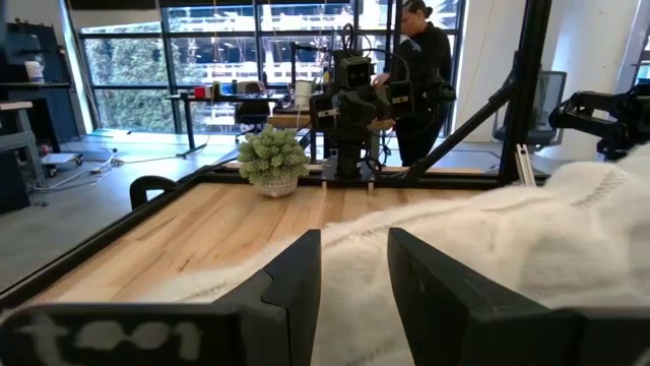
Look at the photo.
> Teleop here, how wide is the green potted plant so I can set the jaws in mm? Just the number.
131
